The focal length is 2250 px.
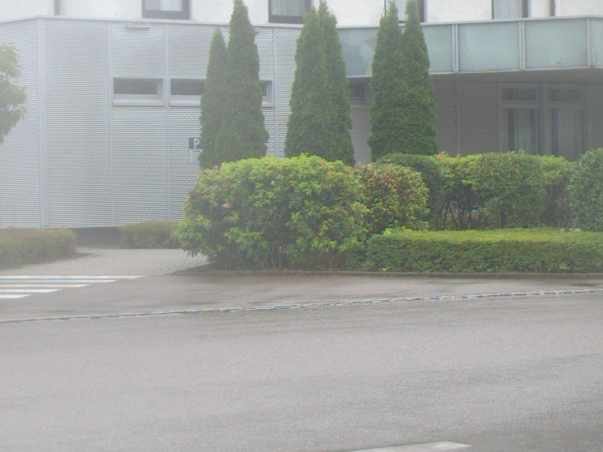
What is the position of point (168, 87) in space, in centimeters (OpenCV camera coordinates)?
(-242, -251, 4090)

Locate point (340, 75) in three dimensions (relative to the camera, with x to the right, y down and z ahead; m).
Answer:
(0.66, -2.51, 37.85)

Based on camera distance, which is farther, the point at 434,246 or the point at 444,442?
the point at 434,246

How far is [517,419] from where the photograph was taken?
12646 millimetres

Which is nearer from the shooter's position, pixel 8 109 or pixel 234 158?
pixel 8 109

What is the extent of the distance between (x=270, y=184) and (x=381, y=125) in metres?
12.5

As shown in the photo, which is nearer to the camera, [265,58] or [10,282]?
[10,282]

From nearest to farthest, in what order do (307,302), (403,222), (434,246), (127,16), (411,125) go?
(307,302), (434,246), (403,222), (411,125), (127,16)

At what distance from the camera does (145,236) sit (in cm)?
3644

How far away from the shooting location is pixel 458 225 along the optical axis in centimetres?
3428

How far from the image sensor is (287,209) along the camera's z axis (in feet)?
96.0

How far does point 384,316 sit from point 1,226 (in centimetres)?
1323

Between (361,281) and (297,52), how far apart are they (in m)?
13.9

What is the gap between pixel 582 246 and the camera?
28.1 m

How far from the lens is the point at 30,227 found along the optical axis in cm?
3329

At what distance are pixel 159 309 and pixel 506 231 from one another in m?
7.38

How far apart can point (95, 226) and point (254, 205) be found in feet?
30.2

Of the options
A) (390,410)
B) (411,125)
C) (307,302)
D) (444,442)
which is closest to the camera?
(444,442)

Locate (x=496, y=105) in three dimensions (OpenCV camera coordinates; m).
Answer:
(3.78, -2.32, 43.77)

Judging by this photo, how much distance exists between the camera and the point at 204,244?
3586 cm

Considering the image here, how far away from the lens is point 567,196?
33694 mm

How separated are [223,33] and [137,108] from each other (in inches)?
90.6

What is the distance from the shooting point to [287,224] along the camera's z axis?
2942 cm
